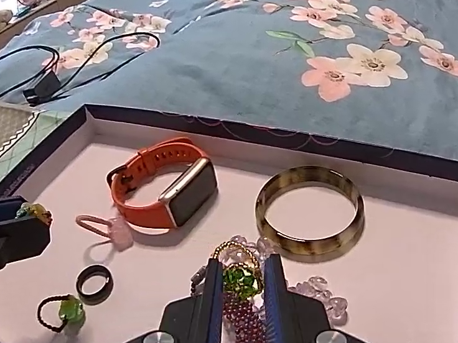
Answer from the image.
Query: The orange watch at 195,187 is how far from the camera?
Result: About 223 mm.
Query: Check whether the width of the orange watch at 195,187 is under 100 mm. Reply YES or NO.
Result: YES.
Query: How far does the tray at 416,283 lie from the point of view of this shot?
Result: About 176 mm.
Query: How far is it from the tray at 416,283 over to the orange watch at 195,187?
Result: About 135 mm.
